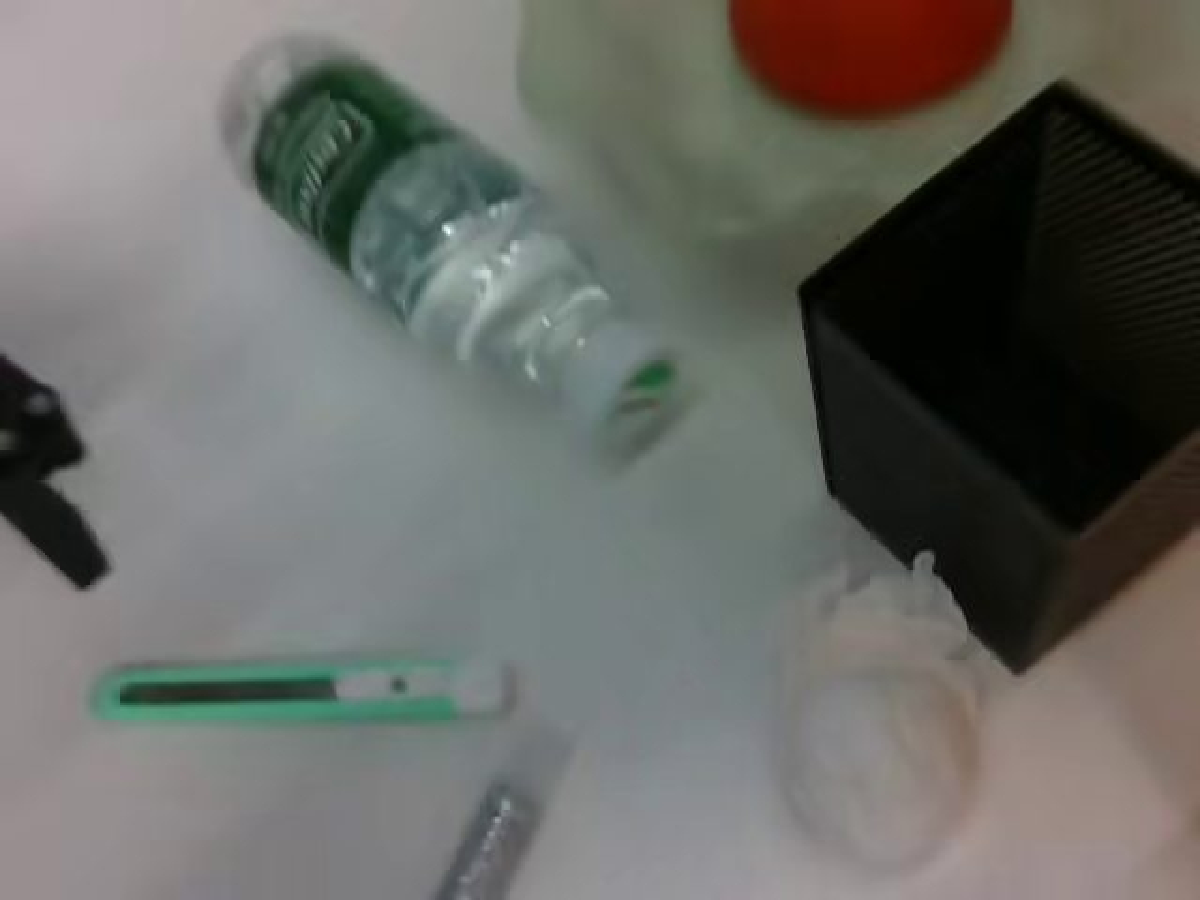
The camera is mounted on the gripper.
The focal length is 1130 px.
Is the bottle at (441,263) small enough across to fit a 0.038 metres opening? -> No.
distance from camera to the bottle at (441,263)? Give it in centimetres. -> 32.9
